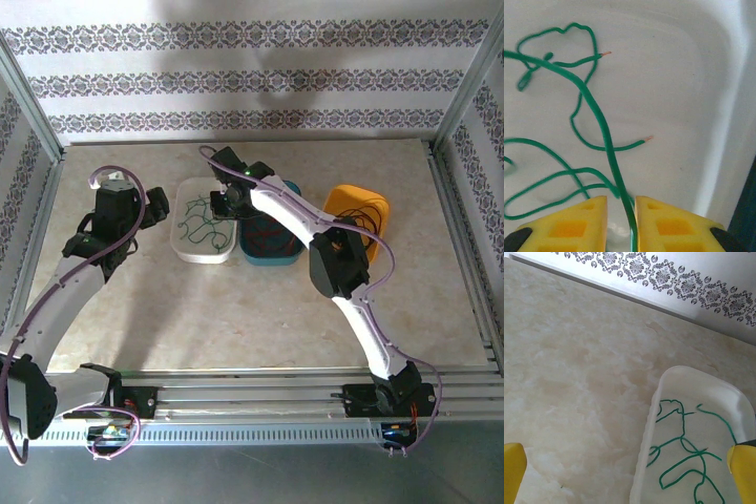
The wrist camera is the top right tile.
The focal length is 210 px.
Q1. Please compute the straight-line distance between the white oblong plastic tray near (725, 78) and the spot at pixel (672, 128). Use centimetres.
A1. approx 4.3 centimetres

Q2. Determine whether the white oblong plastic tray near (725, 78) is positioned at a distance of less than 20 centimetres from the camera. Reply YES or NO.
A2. YES

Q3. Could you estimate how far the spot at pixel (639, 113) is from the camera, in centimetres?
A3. The camera is 14.2 centimetres from the spot at pixel (639, 113).

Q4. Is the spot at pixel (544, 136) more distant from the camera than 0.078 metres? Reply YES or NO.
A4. YES

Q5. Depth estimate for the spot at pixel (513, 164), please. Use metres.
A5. Its depth is about 0.170 metres.

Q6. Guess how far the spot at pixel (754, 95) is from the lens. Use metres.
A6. That's 0.121 metres.

